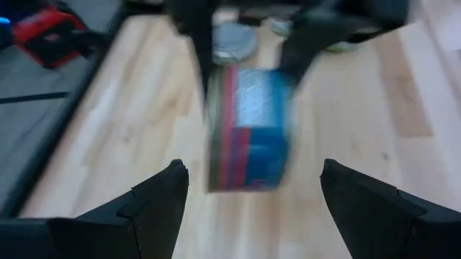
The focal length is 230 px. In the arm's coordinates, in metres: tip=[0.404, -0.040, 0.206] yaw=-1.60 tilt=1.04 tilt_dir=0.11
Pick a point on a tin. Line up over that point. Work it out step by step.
Tin: at (248, 129)
Spot straight below the gripper: (261, 195)
Offset right in the image ≈ -0.002 m
Offset up in the image ≈ 0.022 m
Image right, in the arm's axes = (cos(yaw), sin(yaw)) = (cos(-1.60), sin(-1.60)) = (-0.029, -1.000)
Image up, in the arm's axes = (-sin(yaw), cos(yaw)) = (1.000, -0.029)
Move = offset right × image right + offset up × image up = -0.002 × (-0.029, -1.000) + 0.022 × (1.000, -0.029) = (0.022, 0.001) m
New position = tip + move = (0.404, -0.040) + (0.022, 0.001) = (0.426, -0.039) m
Distance to move = √(0.022² + 0.001²) = 0.022 m
Lined up already (within 0.02 m)? 0.022 ≥ 0.02, so no
